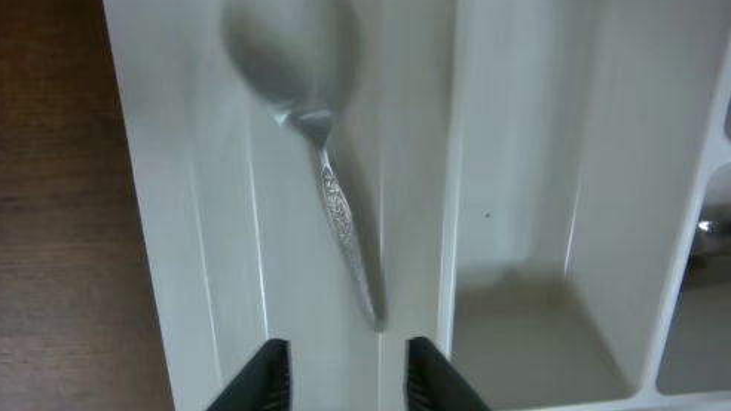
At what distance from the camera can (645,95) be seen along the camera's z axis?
166mm

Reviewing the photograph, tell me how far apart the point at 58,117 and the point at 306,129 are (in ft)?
0.298

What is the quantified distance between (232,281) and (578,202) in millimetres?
146

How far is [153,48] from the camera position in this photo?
0.402 feet

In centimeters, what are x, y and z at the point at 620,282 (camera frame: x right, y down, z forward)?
(10.1, 3.1, 19.4)

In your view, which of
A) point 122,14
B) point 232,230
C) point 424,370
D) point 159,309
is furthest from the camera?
point 232,230

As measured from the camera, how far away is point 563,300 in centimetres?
22.1

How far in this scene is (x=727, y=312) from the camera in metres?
0.222

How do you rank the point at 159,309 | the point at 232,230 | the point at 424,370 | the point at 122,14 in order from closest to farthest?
1. the point at 424,370
2. the point at 122,14
3. the point at 159,309
4. the point at 232,230

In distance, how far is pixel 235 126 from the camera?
174 mm

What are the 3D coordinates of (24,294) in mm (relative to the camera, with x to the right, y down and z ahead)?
(-141, 37, 195)

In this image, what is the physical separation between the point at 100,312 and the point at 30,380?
4.9 cm

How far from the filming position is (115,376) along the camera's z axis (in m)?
0.214

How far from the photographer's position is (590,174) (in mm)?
199

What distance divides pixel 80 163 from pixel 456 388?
6.56 inches

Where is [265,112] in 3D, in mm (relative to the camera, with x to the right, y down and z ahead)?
(-37, -34, 175)

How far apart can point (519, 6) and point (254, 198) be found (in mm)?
122

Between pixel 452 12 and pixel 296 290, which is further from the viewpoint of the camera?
pixel 296 290

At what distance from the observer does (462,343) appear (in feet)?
0.690

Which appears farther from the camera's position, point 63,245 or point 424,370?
point 63,245

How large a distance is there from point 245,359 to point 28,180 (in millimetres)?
109

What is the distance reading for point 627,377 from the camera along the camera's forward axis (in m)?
0.195

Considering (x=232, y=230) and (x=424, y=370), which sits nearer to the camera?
(x=424, y=370)
